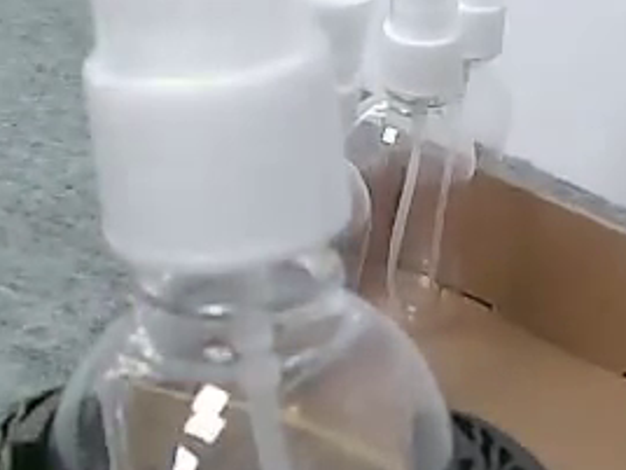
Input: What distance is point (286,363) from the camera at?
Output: 10.8 cm
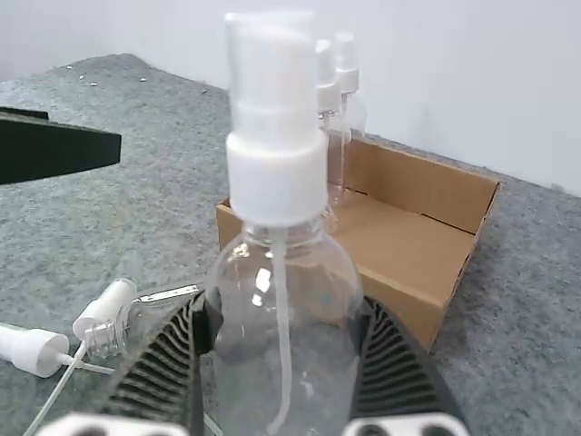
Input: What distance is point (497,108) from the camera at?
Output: 40.2 cm
